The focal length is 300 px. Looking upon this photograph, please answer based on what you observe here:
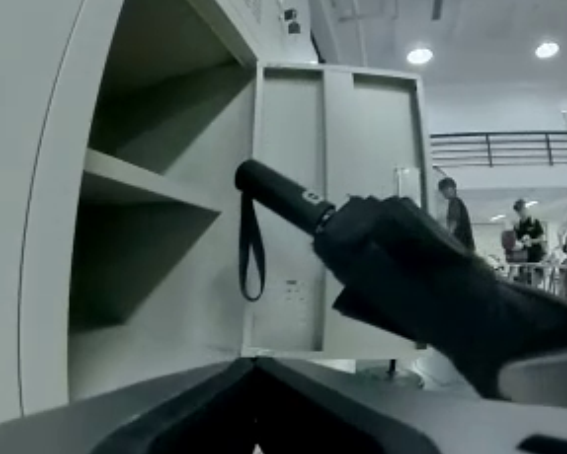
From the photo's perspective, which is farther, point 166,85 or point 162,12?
point 166,85

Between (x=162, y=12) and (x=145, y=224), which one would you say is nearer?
(x=162, y=12)

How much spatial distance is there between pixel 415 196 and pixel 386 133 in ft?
0.327

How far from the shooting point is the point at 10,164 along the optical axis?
0.353ft

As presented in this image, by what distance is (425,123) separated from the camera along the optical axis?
409 millimetres

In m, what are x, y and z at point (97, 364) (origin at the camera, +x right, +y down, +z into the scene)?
(-0.321, 0.251, 0.447)

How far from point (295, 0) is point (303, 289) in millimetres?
658

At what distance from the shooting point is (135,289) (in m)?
0.442

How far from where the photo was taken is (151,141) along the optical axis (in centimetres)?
47.1

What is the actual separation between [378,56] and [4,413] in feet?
21.706

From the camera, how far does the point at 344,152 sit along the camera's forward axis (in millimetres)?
398

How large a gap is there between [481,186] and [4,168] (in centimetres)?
649.7

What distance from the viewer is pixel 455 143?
5387mm

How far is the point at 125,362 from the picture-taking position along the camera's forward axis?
1.430 feet

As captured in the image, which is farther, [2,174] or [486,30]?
[486,30]

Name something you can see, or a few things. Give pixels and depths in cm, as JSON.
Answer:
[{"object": "umbrella", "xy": [431, 279], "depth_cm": 17.8}, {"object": "locker", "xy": [141, 239], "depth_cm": 44.7}]

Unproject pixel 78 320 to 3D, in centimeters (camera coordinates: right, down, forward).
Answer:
(-37.8, 18.4, 47.1)

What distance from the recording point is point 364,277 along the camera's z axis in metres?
0.190
